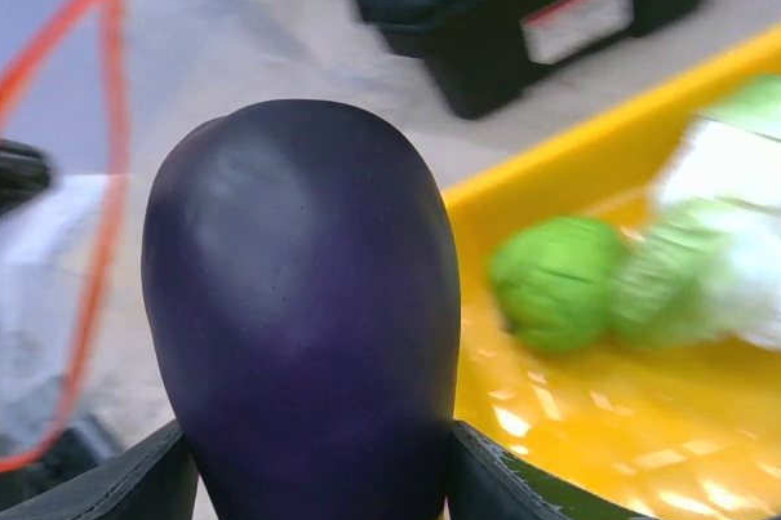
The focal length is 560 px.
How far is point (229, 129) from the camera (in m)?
0.10
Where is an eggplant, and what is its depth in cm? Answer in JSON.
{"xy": [300, 263], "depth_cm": 9.8}
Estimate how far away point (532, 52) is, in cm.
35.4
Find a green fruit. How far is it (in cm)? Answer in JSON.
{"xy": [555, 266], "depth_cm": 26.3}
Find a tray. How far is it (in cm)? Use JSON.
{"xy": [699, 434], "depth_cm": 26.5}
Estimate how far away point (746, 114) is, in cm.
23.7
